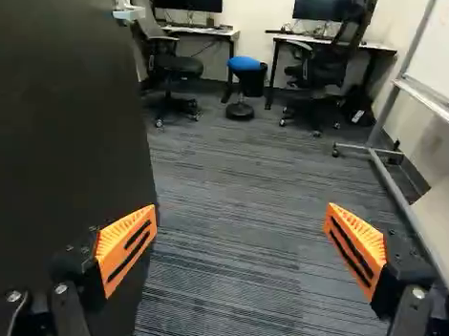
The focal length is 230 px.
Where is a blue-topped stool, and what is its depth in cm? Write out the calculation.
Pixel: (250, 72)
Edges: (245, 120), (247, 57)
Apparent size = √((247 - 245)² + (120 - 57)²) = 63 px
Actual size ≈ 61.2 cm
Distance from the camera = focal length · actual size / apparent size = 230 · 61.2 / 63 = 223.4 cm
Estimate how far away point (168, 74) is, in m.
2.009
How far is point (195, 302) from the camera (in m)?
0.942
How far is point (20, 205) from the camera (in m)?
0.347
